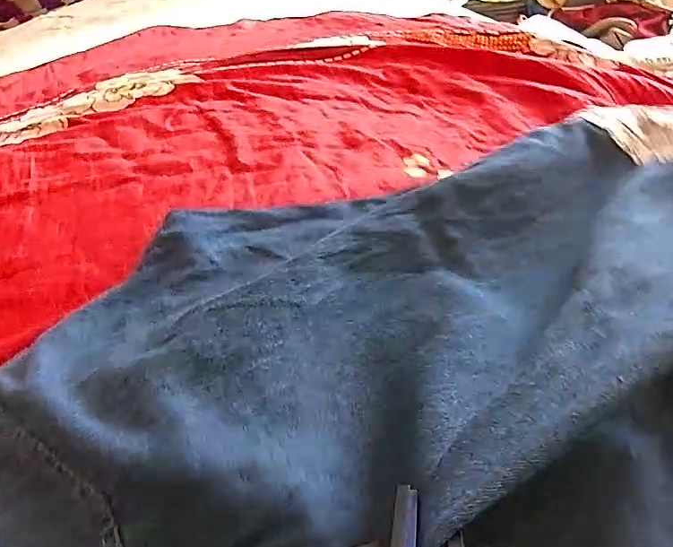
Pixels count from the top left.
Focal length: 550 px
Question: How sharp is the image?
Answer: Somewhat soft and grainy

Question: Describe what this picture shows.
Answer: A piece of dark cloth that looks like denim lies rumpled on a patterned fabric spread, with the tip of a gripper at the bottom edge and more cloth items in the background.

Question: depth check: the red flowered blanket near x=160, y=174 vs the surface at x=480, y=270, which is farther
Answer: The red flowered blanket near x=160, y=174.

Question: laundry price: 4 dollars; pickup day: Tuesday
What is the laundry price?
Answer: 4 dollars

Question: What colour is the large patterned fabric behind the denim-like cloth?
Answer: Red, with cream flowers

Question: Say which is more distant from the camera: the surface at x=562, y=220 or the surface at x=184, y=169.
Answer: The surface at x=184, y=169.

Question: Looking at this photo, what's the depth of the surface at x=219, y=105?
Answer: 40.6cm.

